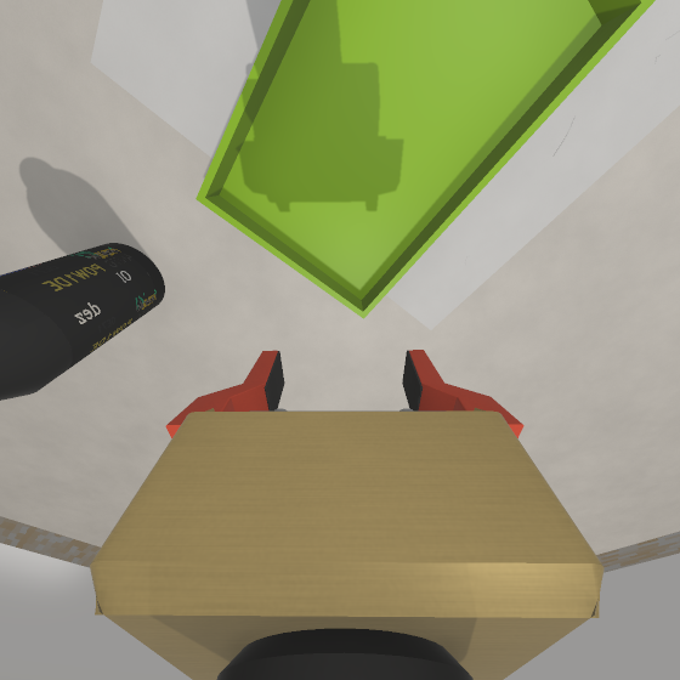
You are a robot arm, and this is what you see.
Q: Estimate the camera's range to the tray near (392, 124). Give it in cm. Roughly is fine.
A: 19cm.
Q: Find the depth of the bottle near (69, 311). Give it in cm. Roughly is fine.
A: Around 17cm.
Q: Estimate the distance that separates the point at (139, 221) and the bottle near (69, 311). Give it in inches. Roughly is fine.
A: I'd say 4in.
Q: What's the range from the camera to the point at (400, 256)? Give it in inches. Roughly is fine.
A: Maybe 9in.
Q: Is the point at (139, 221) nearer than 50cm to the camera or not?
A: Yes
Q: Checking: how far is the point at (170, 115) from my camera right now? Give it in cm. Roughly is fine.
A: The point at (170, 115) sits about 19cm away.
